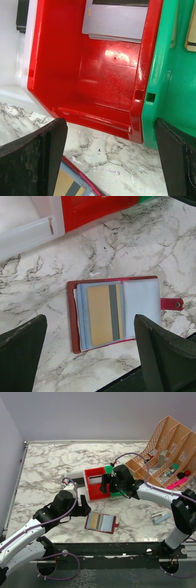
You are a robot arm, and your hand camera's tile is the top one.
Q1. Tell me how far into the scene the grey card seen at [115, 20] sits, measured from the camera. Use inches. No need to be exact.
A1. About 8 inches.

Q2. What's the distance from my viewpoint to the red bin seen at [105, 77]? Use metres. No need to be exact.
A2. About 0.23 metres.

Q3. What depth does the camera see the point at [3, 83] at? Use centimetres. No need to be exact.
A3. About 28 centimetres.

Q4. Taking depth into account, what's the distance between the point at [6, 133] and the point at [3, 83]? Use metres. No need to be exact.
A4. About 0.10 metres.

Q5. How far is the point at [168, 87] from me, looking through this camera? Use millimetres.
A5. About 187 millimetres.

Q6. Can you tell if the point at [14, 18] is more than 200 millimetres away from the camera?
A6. Yes.

